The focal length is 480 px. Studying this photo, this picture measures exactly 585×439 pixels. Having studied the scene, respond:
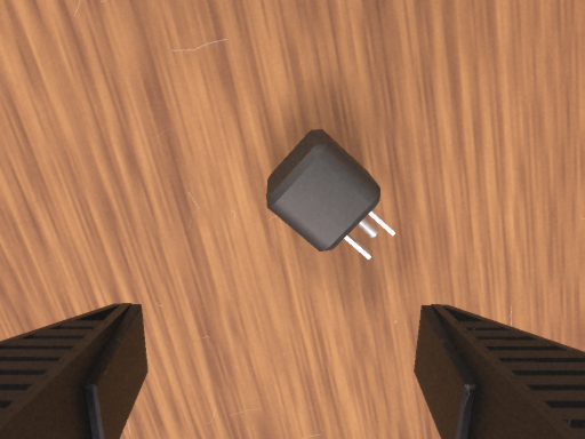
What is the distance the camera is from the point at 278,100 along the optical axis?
189mm

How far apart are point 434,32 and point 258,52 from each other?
67 mm

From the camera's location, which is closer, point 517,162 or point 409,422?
point 517,162

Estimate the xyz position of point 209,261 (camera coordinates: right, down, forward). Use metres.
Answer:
(-0.036, 0.018, 0.210)

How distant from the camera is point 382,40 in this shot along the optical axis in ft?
0.601

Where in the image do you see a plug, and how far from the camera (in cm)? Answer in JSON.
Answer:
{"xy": [325, 193], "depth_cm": 16.3}

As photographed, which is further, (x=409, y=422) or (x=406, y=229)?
(x=409, y=422)

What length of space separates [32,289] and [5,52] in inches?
3.88

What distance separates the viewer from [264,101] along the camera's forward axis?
0.620 feet

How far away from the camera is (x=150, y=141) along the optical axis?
193 millimetres

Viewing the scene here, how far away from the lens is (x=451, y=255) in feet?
0.697

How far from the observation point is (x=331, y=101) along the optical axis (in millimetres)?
190

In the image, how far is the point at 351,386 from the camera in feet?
0.765

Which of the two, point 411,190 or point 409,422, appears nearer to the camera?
point 411,190

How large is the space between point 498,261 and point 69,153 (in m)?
0.187

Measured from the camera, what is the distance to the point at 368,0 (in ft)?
0.586

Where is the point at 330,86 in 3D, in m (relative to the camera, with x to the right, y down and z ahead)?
(0.015, -0.052, 0.188)

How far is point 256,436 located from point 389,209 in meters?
0.131
